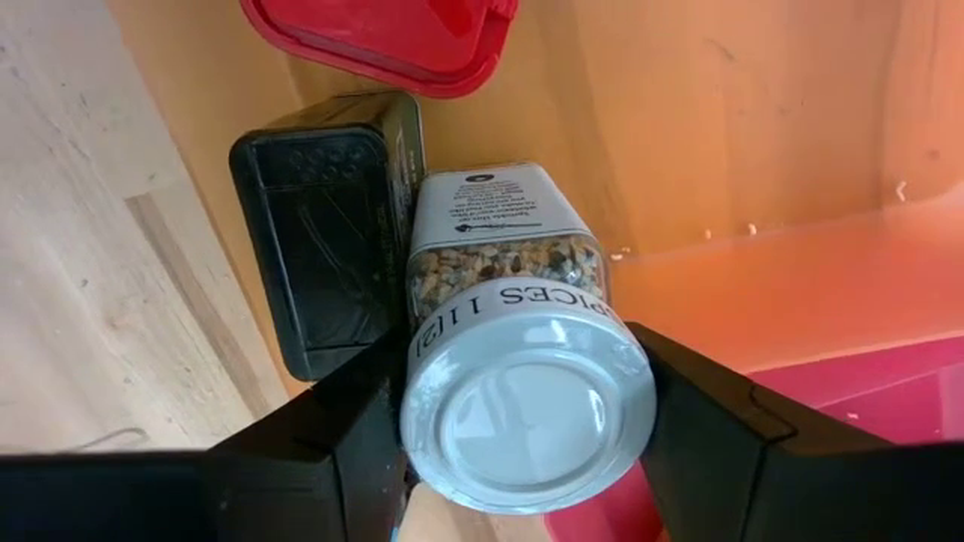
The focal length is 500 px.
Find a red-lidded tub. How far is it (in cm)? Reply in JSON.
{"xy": [384, 32], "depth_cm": 8.6}
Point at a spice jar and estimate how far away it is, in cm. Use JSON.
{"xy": [512, 354], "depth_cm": 8.2}
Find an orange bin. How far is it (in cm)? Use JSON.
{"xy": [723, 137], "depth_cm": 17.5}
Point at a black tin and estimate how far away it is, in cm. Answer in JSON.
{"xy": [324, 243], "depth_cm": 10.2}
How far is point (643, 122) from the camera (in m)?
0.173
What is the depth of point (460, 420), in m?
0.085
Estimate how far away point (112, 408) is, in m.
0.225
